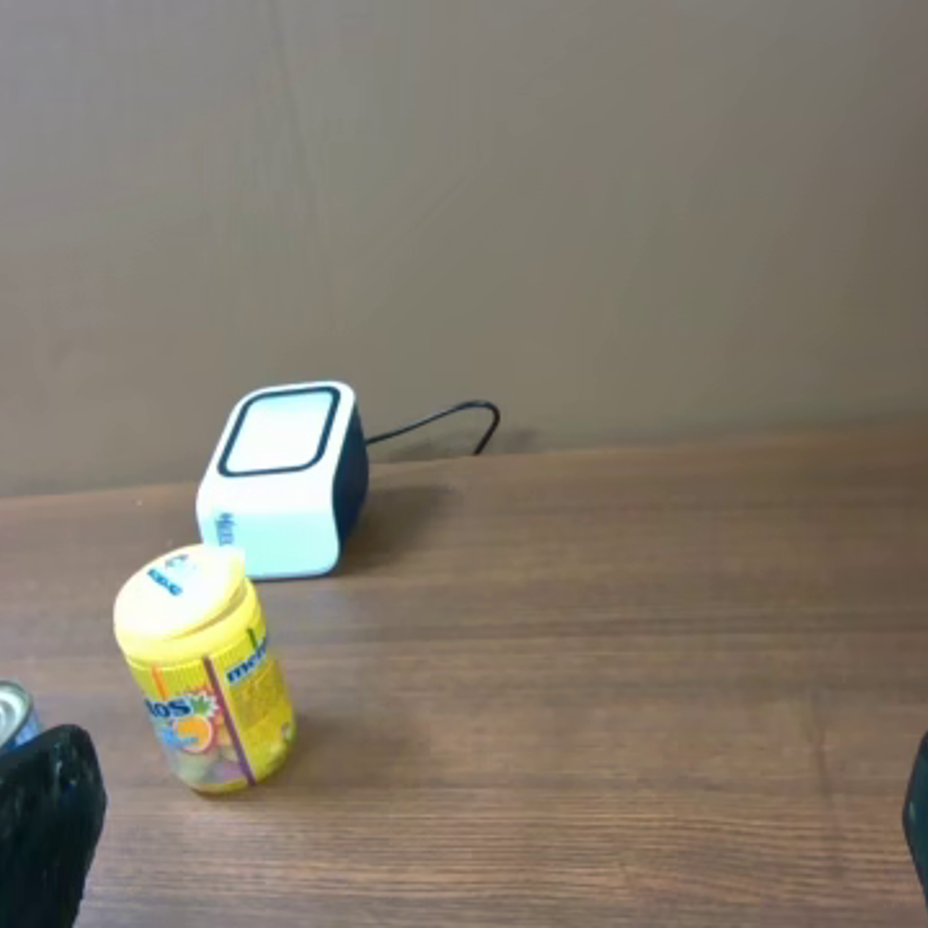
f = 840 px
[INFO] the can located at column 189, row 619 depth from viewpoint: 32.6cm
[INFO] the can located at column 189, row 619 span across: 5.2cm
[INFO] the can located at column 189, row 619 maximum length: 10.2cm
